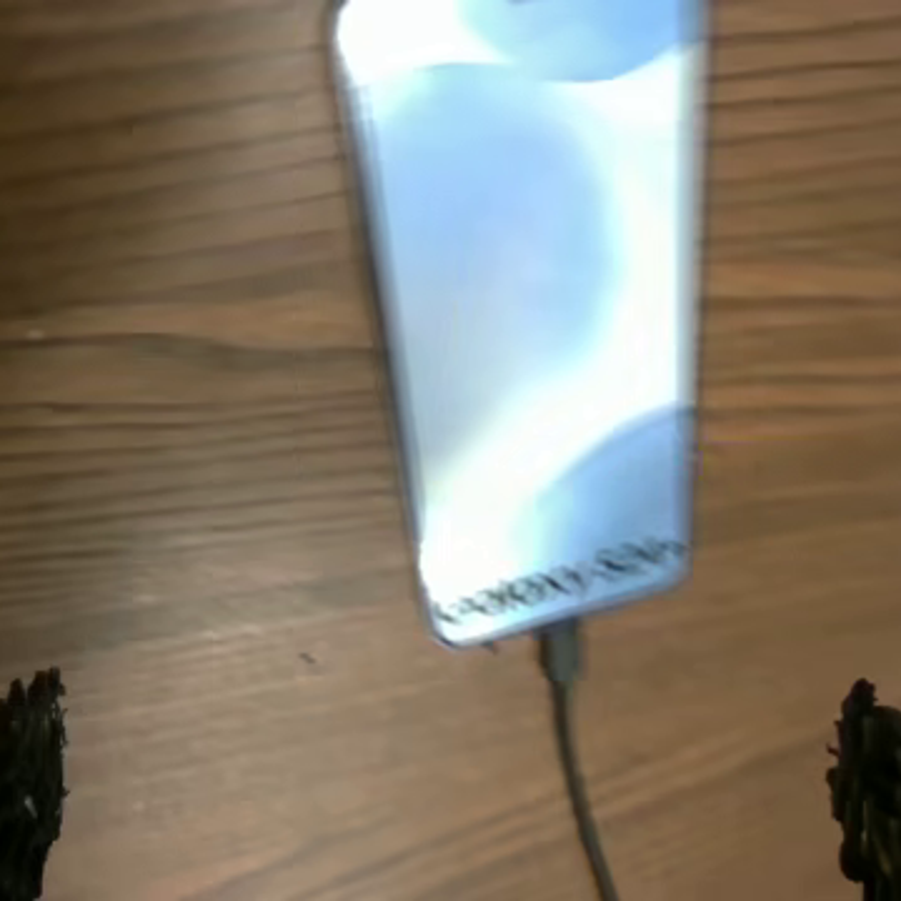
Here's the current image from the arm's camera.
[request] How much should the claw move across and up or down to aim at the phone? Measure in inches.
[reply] right 0.6; up 2.5
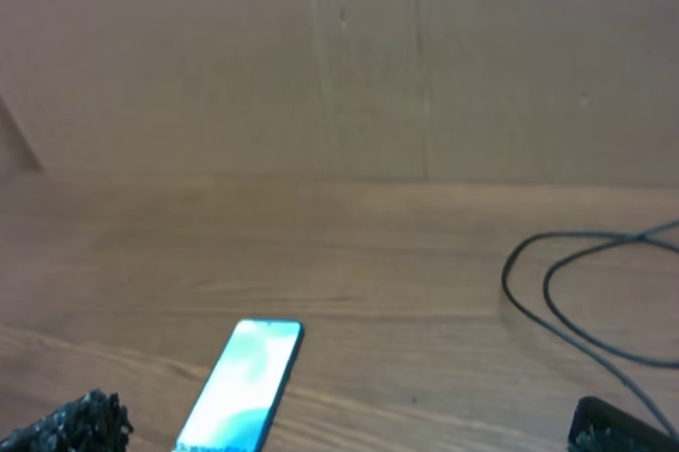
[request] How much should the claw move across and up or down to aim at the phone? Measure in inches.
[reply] left 4.1; down 8.8
